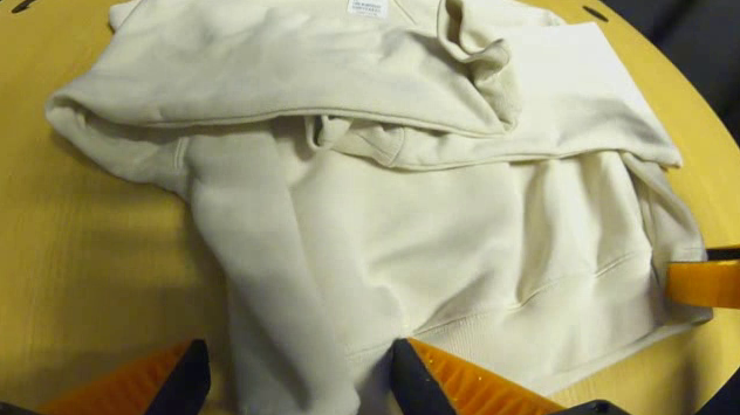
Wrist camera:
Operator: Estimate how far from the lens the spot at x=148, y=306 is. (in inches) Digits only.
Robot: 5.3
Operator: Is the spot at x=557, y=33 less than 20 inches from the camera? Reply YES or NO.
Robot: YES.
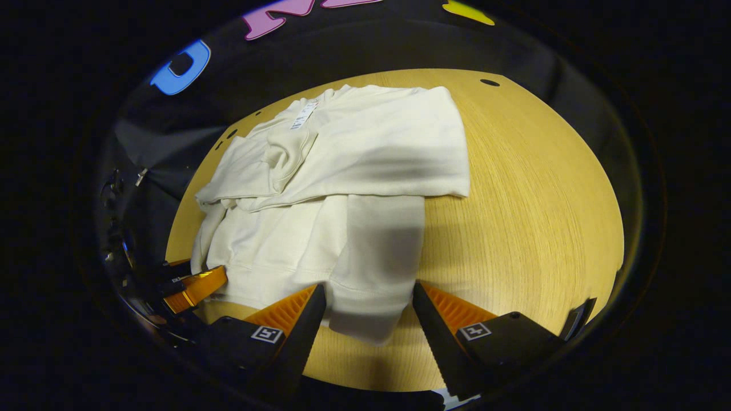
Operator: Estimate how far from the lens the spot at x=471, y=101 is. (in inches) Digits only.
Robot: 9.7
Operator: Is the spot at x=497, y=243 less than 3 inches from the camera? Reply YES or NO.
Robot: NO.
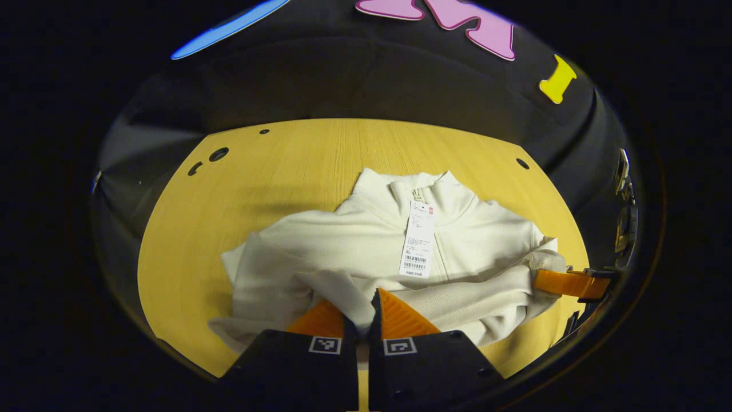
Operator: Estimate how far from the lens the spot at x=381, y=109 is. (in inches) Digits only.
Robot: 15.2
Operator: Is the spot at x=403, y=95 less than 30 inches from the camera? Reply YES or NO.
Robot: YES.
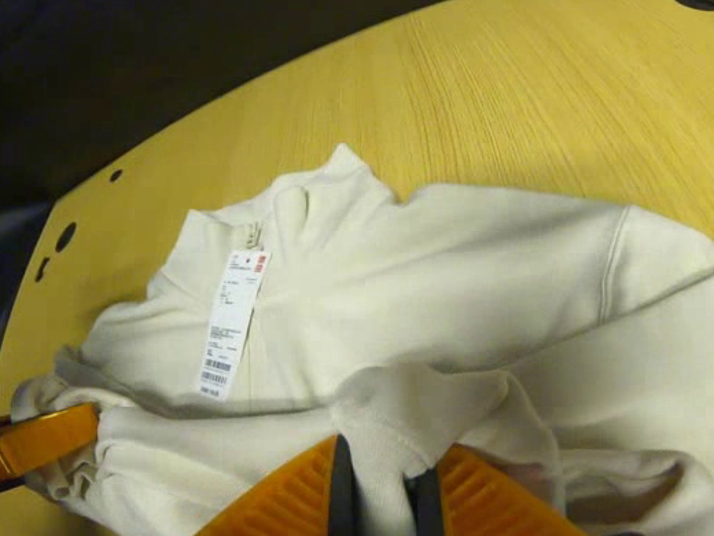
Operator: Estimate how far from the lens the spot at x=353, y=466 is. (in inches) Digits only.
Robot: 4.8
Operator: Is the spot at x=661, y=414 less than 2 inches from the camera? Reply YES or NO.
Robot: NO.
